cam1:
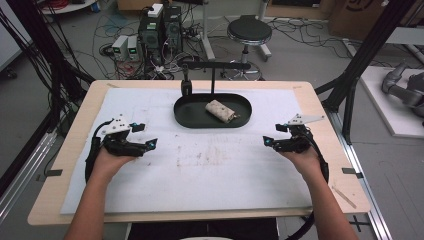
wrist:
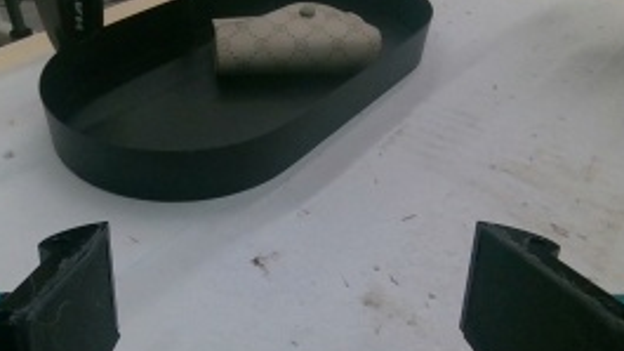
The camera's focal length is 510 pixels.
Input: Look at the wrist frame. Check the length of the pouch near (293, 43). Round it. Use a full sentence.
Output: Measured along its longest side, the pouch near (293, 43) is about 11 centimetres.
